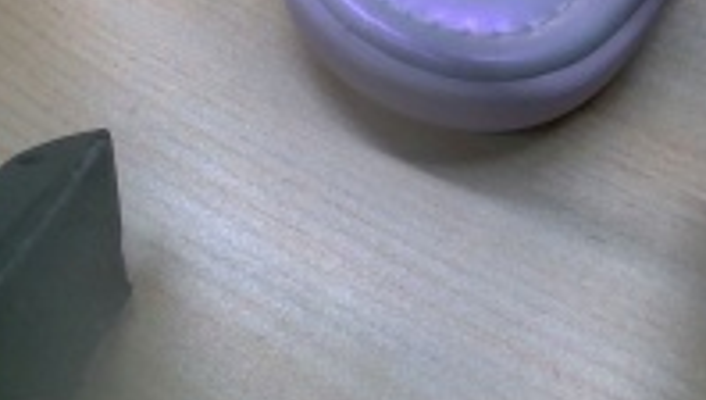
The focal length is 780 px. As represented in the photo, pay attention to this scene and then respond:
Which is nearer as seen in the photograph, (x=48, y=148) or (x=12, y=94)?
(x=48, y=148)

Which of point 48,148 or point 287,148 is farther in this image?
point 287,148

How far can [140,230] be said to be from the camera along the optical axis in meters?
0.109

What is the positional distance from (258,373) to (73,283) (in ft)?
0.098

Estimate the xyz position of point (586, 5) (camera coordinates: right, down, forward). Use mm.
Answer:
(31, -26, 102)

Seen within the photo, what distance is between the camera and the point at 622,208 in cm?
10.8

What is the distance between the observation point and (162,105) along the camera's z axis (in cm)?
11.6

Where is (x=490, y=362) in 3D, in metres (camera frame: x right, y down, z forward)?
(0.017, 0.020, 0.101)

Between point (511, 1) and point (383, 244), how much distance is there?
0.122 ft

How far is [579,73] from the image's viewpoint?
0.100m

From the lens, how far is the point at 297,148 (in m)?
0.113

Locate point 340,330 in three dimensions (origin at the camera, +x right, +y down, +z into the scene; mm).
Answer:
(-2, 17, 103)

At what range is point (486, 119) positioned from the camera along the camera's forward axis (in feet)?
0.338

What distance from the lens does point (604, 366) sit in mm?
100

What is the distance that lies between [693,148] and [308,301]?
0.059 m

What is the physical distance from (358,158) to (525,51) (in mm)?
29

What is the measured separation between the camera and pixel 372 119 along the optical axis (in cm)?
11.4

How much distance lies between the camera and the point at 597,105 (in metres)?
0.114

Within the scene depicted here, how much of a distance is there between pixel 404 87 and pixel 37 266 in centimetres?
5.0
